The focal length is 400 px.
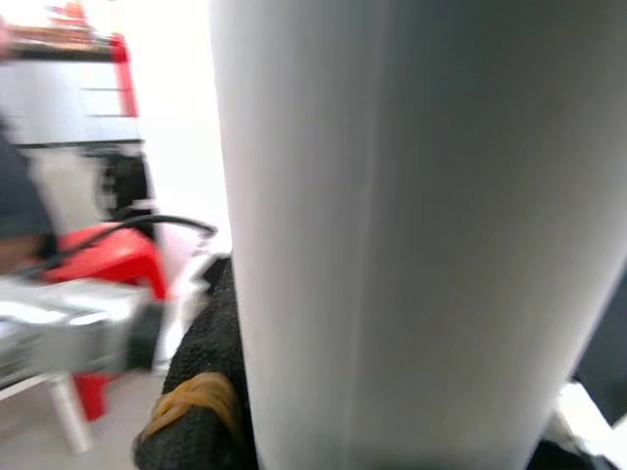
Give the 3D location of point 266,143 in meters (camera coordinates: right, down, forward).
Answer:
(-0.006, -0.011, 0.050)

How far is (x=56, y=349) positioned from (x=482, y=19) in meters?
0.28

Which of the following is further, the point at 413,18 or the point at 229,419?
the point at 229,419

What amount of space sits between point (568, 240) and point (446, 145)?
2.0cm

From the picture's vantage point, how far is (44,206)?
0.87 meters

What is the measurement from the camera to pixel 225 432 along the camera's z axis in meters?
0.07

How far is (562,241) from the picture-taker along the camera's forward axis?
0.159 feet

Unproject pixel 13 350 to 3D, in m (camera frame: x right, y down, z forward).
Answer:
(-0.179, 0.070, 0.233)

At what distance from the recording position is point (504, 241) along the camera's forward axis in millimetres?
48

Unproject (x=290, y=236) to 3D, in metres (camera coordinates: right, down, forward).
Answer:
(-0.003, 0.001, 0.052)

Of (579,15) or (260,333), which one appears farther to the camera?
(260,333)

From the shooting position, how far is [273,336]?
6.0 centimetres

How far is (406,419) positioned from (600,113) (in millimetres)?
49

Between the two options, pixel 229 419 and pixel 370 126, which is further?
pixel 229 419

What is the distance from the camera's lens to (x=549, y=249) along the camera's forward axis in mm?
49

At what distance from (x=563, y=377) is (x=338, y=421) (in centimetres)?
3.7

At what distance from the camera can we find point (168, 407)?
2.52 inches

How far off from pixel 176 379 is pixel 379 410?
0.115 ft

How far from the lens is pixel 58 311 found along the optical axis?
24.6 cm

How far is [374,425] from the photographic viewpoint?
0.06 meters

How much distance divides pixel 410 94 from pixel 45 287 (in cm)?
27.5
